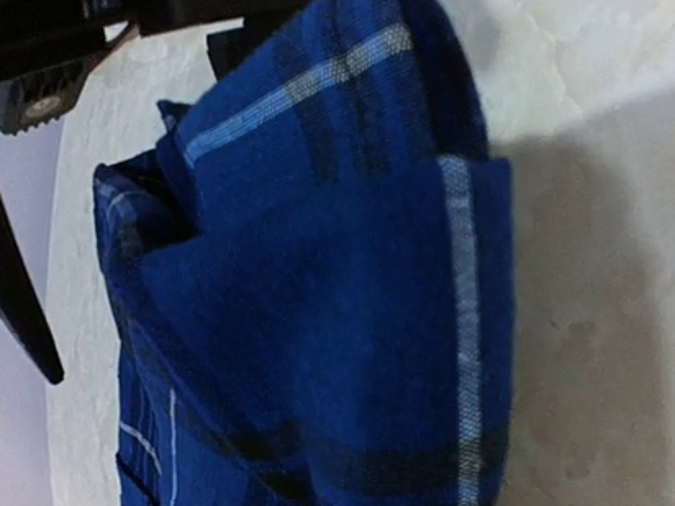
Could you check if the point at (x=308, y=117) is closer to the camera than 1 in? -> No
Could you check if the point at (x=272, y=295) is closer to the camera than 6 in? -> Yes
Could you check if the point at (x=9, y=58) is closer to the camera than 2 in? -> No
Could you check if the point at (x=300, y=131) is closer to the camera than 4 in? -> Yes
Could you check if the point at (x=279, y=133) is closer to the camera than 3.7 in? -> Yes
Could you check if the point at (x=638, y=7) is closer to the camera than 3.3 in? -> No
